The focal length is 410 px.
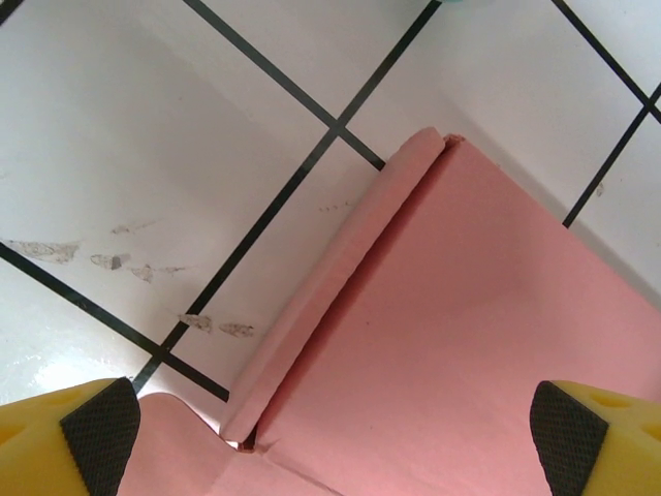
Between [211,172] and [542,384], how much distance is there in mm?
115

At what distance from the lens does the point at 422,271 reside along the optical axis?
121 millimetres

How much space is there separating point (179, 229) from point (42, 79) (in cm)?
6.1

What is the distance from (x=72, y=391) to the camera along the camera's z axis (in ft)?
0.276

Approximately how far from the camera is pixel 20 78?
124mm

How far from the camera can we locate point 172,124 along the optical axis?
13.5 centimetres

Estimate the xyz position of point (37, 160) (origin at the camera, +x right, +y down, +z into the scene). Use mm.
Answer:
(-91, -28, 126)

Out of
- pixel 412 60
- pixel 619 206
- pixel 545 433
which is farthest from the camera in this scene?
pixel 619 206

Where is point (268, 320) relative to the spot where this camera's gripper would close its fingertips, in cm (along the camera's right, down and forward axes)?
(-2.3, -0.9, 5.2)

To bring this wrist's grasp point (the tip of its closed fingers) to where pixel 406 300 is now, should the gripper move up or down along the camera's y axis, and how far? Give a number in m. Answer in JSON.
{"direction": "up", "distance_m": 0.020}

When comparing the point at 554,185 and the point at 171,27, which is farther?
the point at 554,185

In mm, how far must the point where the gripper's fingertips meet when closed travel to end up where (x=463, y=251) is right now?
59

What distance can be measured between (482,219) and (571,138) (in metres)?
0.081

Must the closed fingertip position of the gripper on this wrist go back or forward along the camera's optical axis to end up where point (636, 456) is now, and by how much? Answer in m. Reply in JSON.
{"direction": "back", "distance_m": 0.031}

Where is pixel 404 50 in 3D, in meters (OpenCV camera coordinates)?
(0.028, -0.074, 0.151)

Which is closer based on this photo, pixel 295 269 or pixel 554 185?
pixel 295 269

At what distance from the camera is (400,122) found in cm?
15.2

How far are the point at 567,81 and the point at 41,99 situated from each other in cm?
19.3

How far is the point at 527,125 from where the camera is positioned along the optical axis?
0.538 ft

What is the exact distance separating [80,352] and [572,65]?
21.5cm

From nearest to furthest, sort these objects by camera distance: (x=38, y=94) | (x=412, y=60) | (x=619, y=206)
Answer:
(x=38, y=94), (x=412, y=60), (x=619, y=206)

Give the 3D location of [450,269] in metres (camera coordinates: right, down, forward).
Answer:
(0.037, 0.006, 0.123)

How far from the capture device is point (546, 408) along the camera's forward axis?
8.7 centimetres

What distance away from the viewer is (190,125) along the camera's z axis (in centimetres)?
13.6

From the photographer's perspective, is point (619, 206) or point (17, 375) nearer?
point (17, 375)

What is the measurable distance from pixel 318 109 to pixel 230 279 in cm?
6.8

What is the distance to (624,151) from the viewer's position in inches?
6.90
